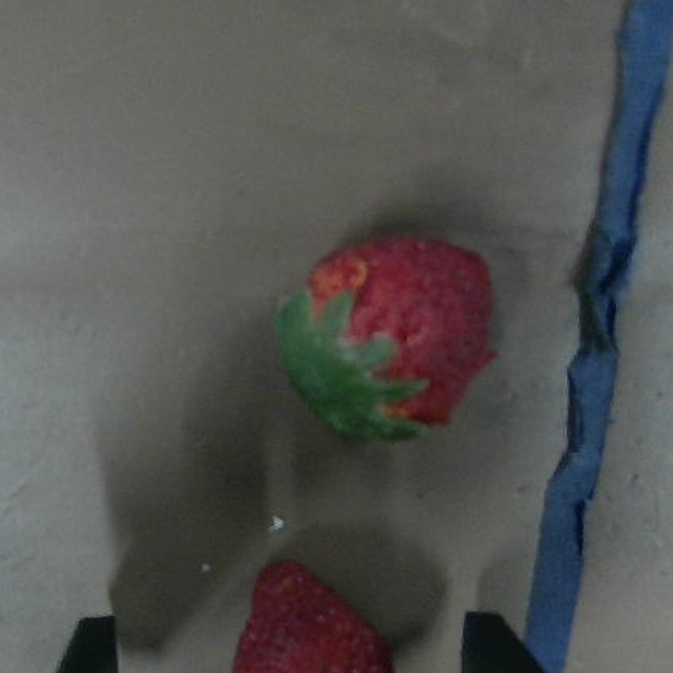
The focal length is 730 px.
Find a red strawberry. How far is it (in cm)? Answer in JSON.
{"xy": [385, 331], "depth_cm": 10.5}
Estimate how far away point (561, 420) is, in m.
0.141
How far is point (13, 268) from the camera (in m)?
0.129
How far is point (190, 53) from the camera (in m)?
0.118
